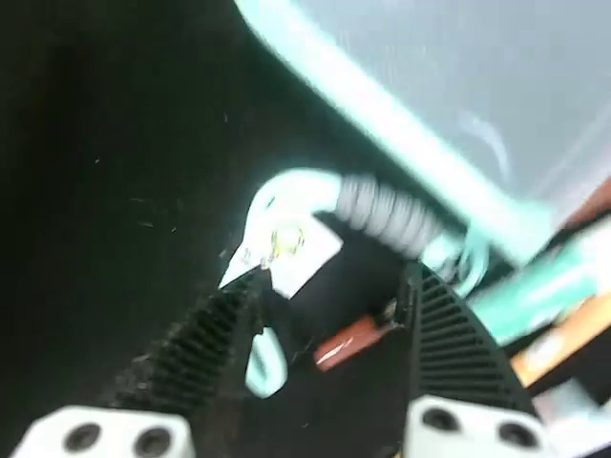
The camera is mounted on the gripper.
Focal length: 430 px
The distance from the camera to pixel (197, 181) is 0.153m.
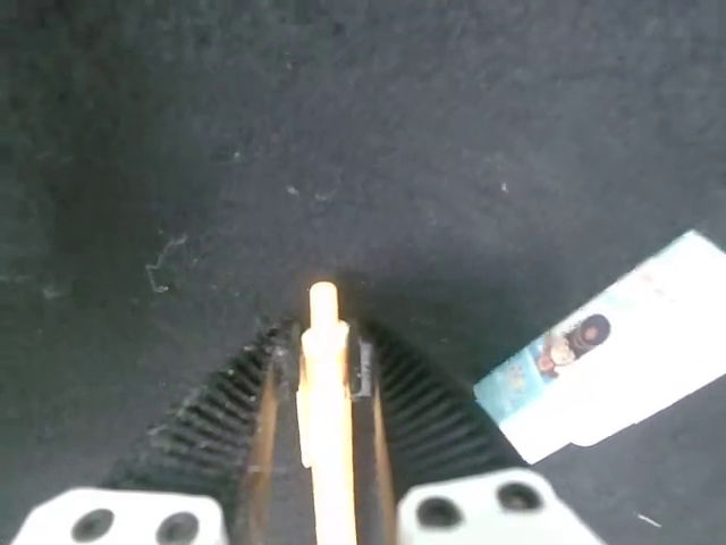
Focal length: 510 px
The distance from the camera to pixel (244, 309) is 0.118m.
